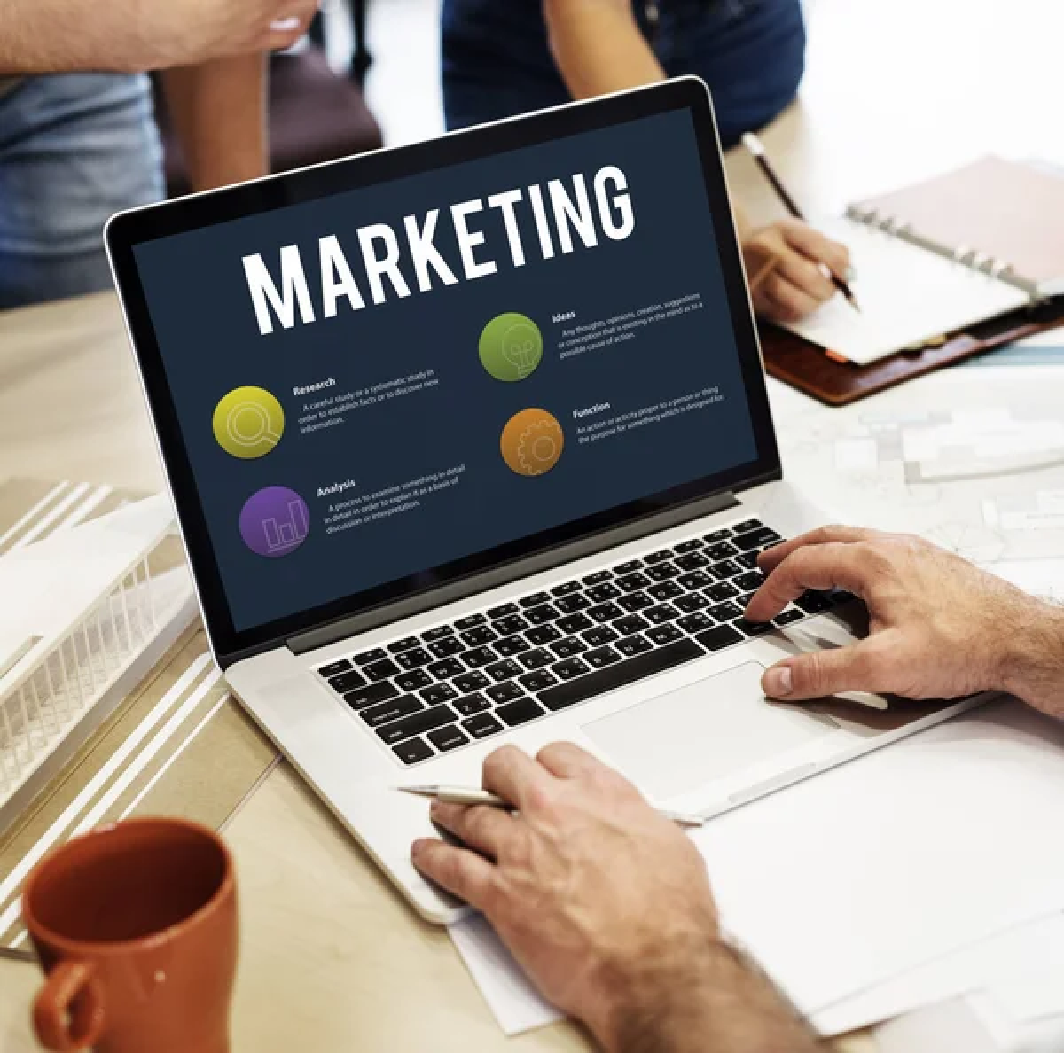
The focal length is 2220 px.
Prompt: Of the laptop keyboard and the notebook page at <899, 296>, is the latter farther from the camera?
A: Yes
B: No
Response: A: Yes

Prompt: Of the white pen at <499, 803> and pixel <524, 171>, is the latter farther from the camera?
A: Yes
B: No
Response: A: Yes

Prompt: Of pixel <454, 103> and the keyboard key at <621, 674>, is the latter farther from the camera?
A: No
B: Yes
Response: A: No

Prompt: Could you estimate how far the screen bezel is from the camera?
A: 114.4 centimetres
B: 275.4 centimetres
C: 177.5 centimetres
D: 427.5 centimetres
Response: A: 114.4 centimetres

